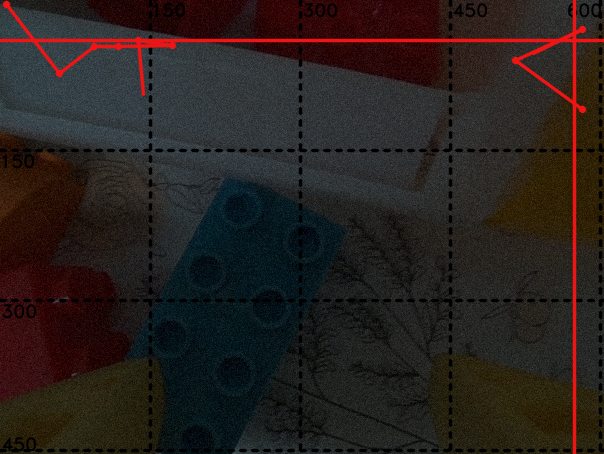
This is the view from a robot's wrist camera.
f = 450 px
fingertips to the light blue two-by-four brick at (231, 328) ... 18 mm
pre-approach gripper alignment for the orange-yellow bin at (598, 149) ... 53 mm to the right, then 48 mm up
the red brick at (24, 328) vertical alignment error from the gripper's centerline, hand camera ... 9 mm up
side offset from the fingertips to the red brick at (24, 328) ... 57 mm to the left
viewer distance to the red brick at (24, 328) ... 93 mm
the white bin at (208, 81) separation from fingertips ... 62 mm
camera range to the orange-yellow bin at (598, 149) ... 78 mm
